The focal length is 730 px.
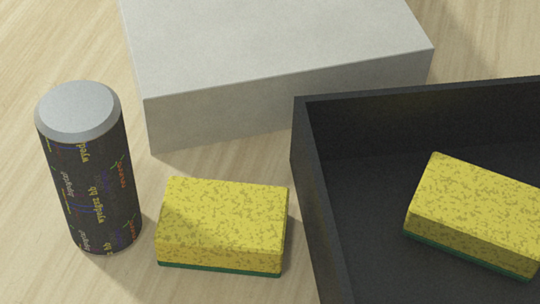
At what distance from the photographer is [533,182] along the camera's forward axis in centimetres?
58.4

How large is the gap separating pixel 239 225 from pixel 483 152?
22.6cm

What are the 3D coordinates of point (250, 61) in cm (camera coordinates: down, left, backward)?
(-7.1, 1.5, -57.4)

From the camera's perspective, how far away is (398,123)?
56.9 cm

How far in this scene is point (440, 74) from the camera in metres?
0.667

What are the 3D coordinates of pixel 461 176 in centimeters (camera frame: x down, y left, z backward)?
(1.8, -14.4, -54.4)

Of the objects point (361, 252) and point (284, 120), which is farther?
point (284, 120)

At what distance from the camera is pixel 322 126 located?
0.558m

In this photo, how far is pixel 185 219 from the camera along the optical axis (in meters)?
0.513

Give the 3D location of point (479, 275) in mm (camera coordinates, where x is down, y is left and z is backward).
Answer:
(90, -152, -527)

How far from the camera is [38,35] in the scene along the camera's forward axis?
2.245 feet

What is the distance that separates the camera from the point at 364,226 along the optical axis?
0.552m

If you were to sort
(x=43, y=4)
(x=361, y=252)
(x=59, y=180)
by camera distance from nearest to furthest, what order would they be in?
1. (x=59, y=180)
2. (x=361, y=252)
3. (x=43, y=4)

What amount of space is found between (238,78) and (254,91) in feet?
0.058

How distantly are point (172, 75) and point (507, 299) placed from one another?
11.73 inches

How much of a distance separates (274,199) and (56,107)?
16.9cm

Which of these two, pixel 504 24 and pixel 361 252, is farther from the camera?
pixel 504 24

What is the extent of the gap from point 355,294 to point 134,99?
26.1 cm

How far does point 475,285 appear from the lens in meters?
0.521

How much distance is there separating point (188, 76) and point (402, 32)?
0.598 ft

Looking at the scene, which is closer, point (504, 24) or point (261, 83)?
point (261, 83)

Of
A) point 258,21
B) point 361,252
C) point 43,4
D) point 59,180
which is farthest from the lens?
point 43,4

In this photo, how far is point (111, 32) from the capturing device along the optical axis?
2.266ft
